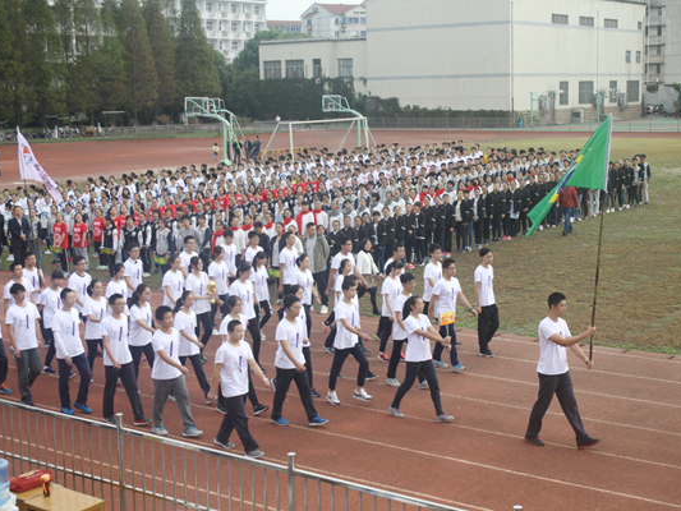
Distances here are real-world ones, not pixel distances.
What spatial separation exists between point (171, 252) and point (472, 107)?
5411cm

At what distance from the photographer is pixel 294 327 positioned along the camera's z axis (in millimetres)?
9193

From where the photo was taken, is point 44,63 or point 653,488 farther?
point 44,63

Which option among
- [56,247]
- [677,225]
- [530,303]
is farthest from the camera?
[677,225]

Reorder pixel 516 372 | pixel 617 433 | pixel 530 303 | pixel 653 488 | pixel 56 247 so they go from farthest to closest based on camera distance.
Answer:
1. pixel 56 247
2. pixel 530 303
3. pixel 516 372
4. pixel 617 433
5. pixel 653 488

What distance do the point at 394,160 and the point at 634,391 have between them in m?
18.6

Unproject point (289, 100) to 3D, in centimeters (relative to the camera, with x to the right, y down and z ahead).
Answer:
(-529, -1609, 7693)

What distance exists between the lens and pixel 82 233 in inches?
667

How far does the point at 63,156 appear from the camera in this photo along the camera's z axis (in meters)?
48.9

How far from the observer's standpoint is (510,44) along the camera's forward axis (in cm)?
6266

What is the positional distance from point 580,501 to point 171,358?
4.79 meters

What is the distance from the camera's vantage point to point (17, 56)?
60941 mm

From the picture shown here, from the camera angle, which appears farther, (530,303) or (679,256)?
(679,256)

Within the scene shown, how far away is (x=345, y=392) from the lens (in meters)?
10.5

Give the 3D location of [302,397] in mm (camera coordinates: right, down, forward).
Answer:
(-473, 1758, 9160)

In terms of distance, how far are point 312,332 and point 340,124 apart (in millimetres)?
58836

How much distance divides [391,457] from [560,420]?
97.1 inches

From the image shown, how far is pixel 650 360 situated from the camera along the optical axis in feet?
36.9

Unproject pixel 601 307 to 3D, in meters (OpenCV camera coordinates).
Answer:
(5.03, 1.00, 14.21)

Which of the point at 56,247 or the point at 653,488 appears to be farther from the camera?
the point at 56,247

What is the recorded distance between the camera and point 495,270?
57.7 feet

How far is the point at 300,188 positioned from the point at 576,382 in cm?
1150

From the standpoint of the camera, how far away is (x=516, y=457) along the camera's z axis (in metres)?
8.19
